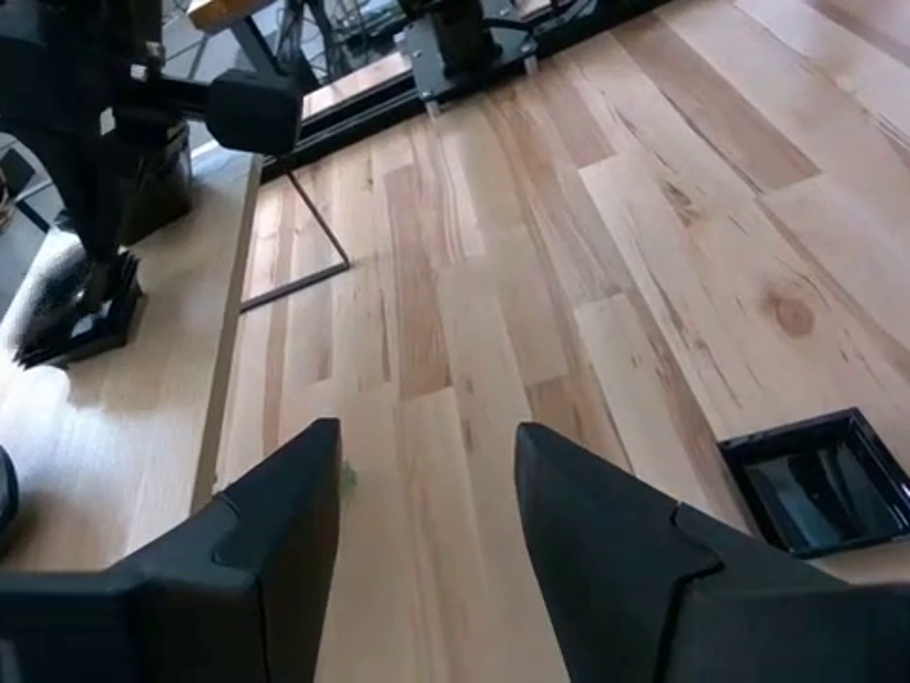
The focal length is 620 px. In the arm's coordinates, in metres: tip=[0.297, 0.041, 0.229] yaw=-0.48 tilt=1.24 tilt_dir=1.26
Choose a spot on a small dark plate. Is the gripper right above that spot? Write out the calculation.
Small dark plate: pixel (837, 501)
Spot straight below the gripper: below the picture
Offset right in the picture ≈ 0.111 m
Offset up in the picture ≈ 0.093 m
Picture right, in the arm's axes = (cos(yaw), sin(yaw)) = (cos(-0.48), sin(-0.48)) = (0.887, -0.462)
Picture up, in the arm's axes = (-sin(yaw), cos(yaw)) = (0.462, 0.887)
Move = offset right × picture right + offset up × picture up = 0.111 × (0.887, -0.462) + 0.093 × (0.462, 0.887) = (0.141, 0.031) m
New position = tip + move = (0.297, 0.041) + (0.141, 0.031) = (0.438, 0.072) m
Length of the move = √(0.141² + 0.031²) = 0.144 m
Lined up (within 0.02 m)? 0.144 ≥ 0.02, so no
